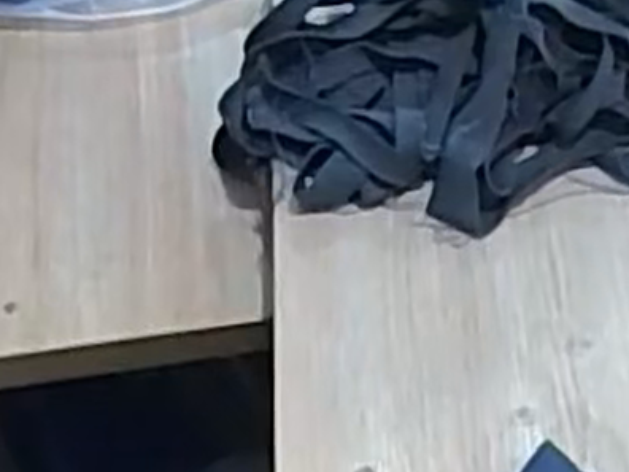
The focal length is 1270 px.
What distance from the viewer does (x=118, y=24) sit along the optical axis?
2.055ft

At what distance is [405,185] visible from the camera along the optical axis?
50.5 centimetres

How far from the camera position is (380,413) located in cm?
46.4

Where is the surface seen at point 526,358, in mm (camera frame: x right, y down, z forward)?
(79, 45, 471)

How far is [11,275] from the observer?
54.7 cm

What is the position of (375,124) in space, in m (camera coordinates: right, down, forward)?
(0.025, -0.045, 0.515)

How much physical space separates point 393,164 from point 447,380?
0.09m

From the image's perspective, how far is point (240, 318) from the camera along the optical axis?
1.735 ft

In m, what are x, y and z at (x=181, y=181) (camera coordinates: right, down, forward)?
(-0.058, -0.025, 0.575)

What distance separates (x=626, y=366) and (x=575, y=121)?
10.6 centimetres

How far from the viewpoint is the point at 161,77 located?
614 mm

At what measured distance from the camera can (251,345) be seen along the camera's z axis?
1.761 ft

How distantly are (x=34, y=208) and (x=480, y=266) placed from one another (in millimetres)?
204

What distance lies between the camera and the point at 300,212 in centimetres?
51.4

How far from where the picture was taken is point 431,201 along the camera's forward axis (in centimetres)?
50.5
